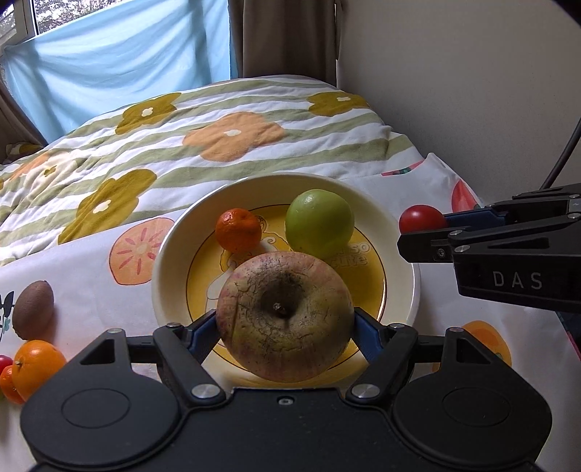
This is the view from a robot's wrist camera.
If the fruit-print white cloth @ (89, 298) were knocked straight sideways toward the closer of the photo's left and right edges, which edge would it head for, right or left? Left.
If the fruit-print white cloth @ (89, 298) were knocked straight sideways toward the farther of the photo's left and right edges, which edge would it head for, right or left? Right.
If the red tomato @ (418, 217) were pushed a little toward the left edge of the frame, would it get farther from the centre? No.
